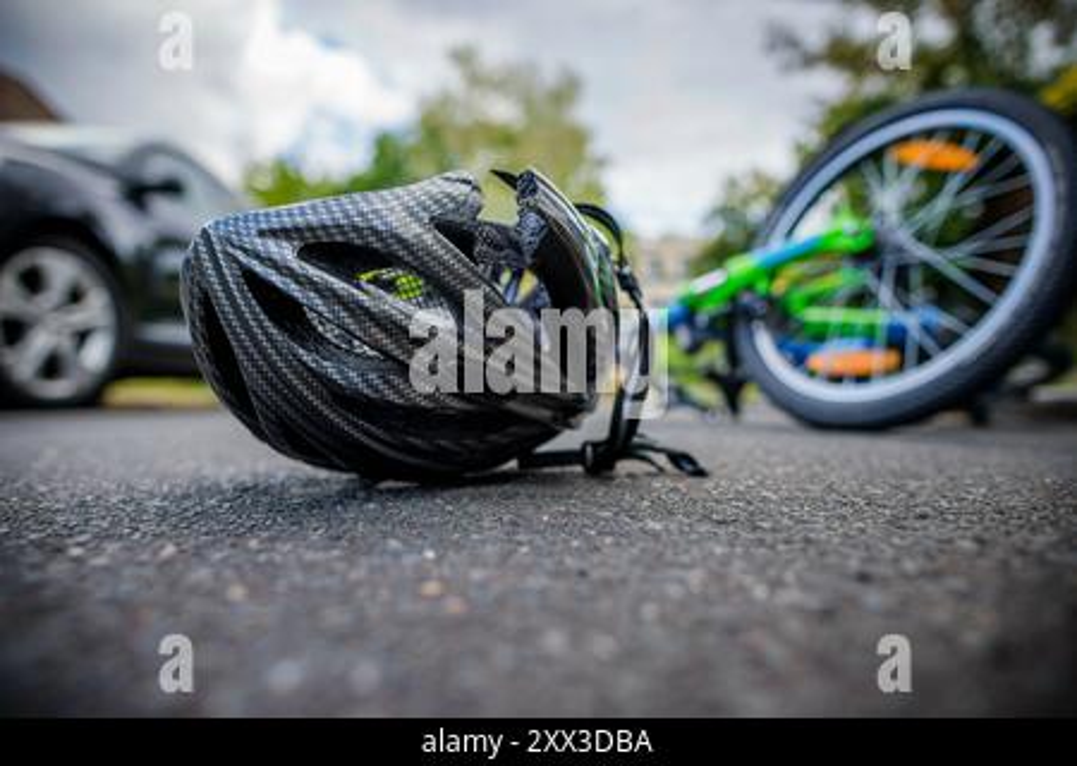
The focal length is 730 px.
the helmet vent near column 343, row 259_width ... 0.021 m.
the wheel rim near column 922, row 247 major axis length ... 0.377 m.
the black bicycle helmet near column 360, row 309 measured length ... 0.230 m.
